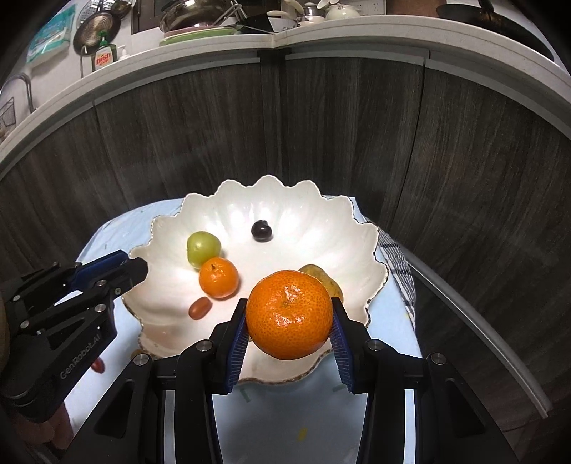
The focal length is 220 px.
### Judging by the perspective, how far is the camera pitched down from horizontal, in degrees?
Approx. 43 degrees.

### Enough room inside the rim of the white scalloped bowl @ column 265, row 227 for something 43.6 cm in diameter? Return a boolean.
False

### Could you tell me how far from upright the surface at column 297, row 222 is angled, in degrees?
Approx. 49 degrees.

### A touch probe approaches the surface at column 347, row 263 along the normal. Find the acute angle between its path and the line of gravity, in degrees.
Approx. 48 degrees.

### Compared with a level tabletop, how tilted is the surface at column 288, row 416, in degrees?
Approx. 0 degrees.

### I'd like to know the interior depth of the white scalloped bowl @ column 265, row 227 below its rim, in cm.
Approx. 6.0 cm.

